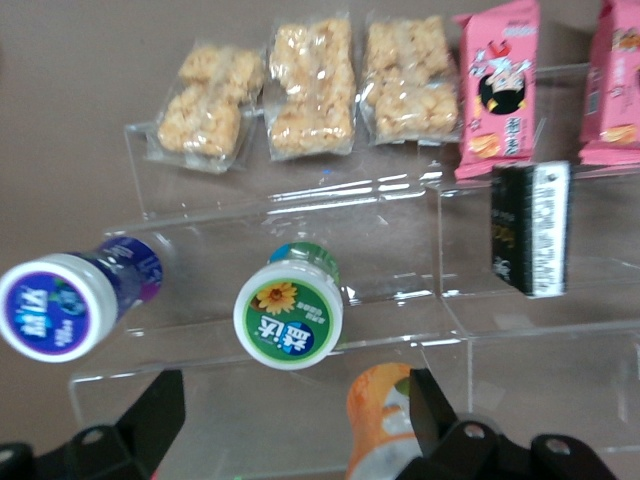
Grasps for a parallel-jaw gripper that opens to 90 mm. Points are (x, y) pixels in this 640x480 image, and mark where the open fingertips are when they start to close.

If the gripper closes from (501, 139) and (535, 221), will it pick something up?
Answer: No

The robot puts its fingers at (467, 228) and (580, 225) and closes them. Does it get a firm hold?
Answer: Yes

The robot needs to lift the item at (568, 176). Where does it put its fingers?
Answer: [[465, 216], [583, 211]]

